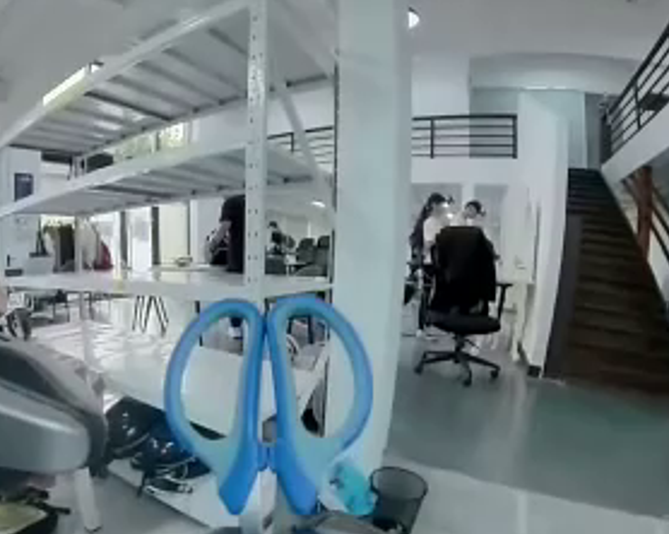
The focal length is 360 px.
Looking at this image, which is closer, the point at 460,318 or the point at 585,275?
the point at 460,318

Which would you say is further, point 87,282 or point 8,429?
point 87,282

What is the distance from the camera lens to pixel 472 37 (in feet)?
17.387

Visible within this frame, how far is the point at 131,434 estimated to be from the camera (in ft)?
4.384

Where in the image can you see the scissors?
(265, 395)

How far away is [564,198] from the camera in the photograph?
2.573 metres

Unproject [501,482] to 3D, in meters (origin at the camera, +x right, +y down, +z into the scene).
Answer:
(0.689, 0.803, 1.223)

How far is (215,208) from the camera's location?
282.36 inches

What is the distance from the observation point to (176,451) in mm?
1252

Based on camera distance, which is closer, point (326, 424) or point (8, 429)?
point (8, 429)

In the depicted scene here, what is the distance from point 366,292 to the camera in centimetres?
129.1

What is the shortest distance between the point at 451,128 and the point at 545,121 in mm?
3195

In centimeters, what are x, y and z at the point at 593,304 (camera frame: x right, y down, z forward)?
(234.8, 23.4, 303.0)

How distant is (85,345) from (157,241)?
18.962ft

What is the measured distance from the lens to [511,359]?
118.94 inches

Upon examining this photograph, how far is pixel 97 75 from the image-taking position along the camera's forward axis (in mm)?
1168

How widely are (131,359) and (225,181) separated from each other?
90.4 cm

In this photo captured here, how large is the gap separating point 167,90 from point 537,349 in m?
2.882
